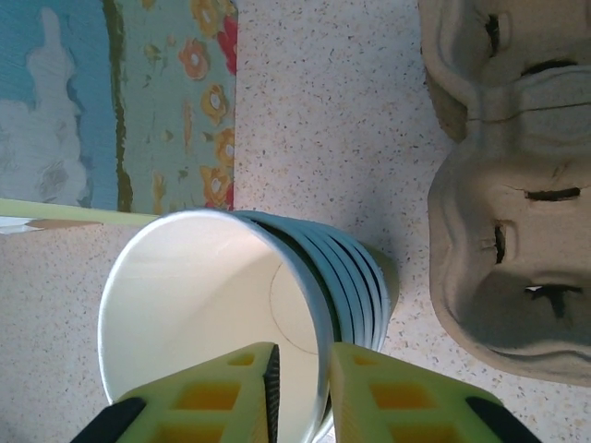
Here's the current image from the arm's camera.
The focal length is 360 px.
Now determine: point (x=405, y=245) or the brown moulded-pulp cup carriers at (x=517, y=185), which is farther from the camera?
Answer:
point (x=405, y=245)
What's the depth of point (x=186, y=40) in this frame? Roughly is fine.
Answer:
approximately 29 cm
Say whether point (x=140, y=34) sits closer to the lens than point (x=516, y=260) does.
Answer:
nope
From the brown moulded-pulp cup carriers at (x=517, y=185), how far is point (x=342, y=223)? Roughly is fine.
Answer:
approximately 14 cm
